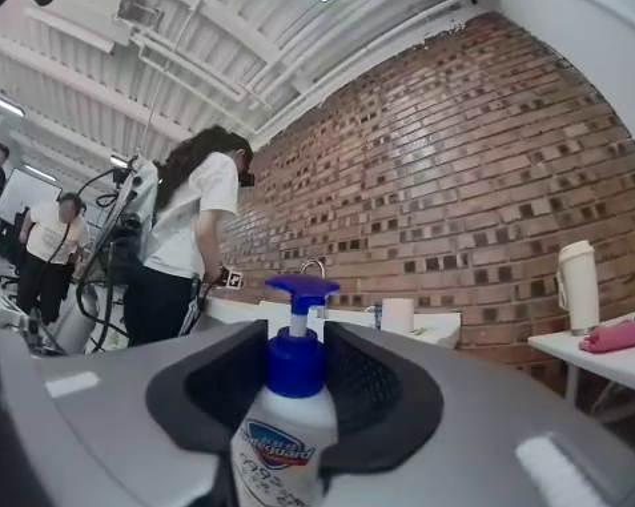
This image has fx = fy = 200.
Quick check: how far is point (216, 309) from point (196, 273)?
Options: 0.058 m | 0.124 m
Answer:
0.124 m
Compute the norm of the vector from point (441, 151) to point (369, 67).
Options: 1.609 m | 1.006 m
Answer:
1.006 m
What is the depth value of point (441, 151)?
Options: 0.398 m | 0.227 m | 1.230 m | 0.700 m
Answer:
0.700 m
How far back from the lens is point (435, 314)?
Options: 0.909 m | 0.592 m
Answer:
0.592 m
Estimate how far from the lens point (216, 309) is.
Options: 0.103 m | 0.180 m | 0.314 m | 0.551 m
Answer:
0.551 m
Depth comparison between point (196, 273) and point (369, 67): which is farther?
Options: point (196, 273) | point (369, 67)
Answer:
point (369, 67)
